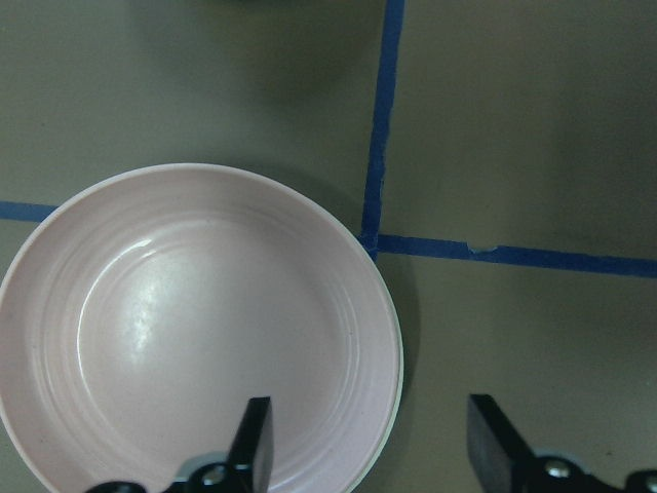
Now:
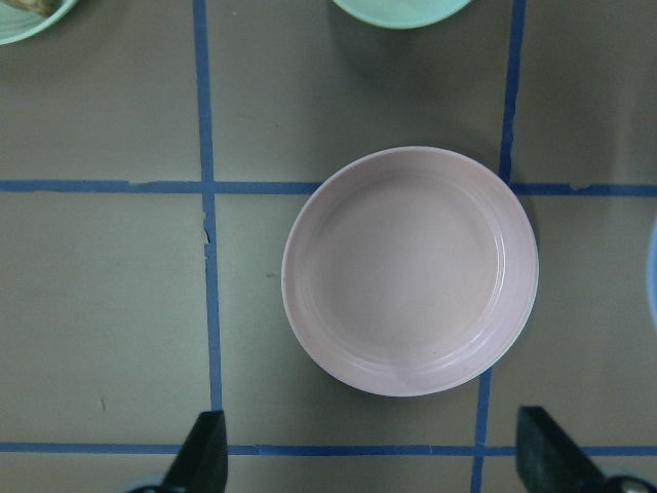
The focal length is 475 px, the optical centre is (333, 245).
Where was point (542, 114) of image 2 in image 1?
[428, 137]
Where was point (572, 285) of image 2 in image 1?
[467, 391]
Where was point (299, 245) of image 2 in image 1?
[41, 299]
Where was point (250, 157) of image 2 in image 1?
out of view
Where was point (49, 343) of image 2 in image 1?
out of view
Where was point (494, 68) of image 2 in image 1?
[359, 65]
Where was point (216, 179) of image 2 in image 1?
out of view
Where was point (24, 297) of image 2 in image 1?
out of view
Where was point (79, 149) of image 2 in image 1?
out of view
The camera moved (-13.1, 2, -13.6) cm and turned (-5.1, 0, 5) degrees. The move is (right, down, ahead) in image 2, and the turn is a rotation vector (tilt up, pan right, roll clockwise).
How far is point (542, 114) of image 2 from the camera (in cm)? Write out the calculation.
Same point in image 1: (428, 137)
Lens distortion: small
Without the rotation = (428, 137) rotated by (5.1, 0, -5) degrees = (419, 83)
Shift in x = 419 - 542 = -123 px
Pixels from centre = 419 - 333 = 86 px
Depth = (focal length * move right - pixels from centre * move ahead) / shift = (475 * (-13.1) - 86 * (-13.6)) / (-123) = (-6222.5 - (-1169.6)) / (-123) = -5052.9 / (-123) = 41.1 cm
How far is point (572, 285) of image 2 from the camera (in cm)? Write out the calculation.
Same point in image 1: (467, 391)
Lens distortion: small
Without the rotation = (467, 391) rotated by (5.1, 0, -5) degrees = (474, 334)
Shift in x = 474 - 572 = -98 px
Pixels from centre = 474 - 333 = 141 px
Depth = (focal length * move right - pixels from centre * move ahead) / shift = (475 * (-13.1) - 141 * (-13.6)) / (-98) = (-6222.5 - (-1917.6)) / (-98) = -4304.9 / (-98) = 43.9 cm
